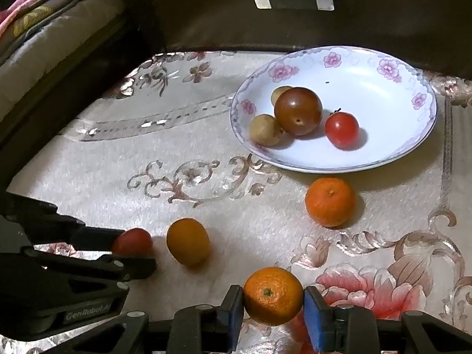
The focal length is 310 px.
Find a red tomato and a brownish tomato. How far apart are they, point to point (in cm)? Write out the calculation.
Red tomato: at (342, 128), depth ≈ 23.7 cm
Brownish tomato: at (298, 111), depth ≈ 24.4 cm
Offset across the image ≈ 3.8 cm
Depth offset = 24.4 - 23.7 = 0.7 cm
Distance = sqrt(offset across the image^2 + depth offset^2) = sqrt(3.8^2 + 0.7^2) = 3.9 cm
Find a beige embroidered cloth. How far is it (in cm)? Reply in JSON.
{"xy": [460, 233], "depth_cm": 19.8}
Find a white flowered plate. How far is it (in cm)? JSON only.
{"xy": [390, 97], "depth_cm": 27.3}
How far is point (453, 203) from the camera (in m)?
0.212
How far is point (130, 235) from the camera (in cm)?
21.6
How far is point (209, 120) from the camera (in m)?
0.316
